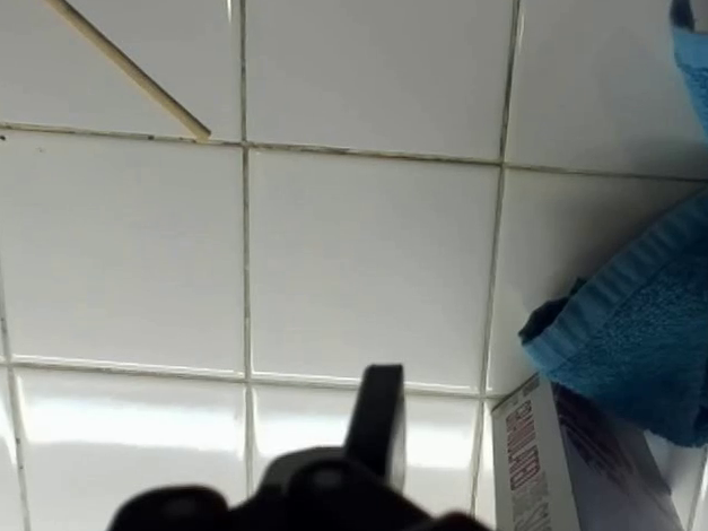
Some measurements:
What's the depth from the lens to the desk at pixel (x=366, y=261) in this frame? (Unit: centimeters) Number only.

37.7

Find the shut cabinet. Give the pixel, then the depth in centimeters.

Shut cabinet not found

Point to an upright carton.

(x=540, y=477)

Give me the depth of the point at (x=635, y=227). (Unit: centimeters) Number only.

35.5

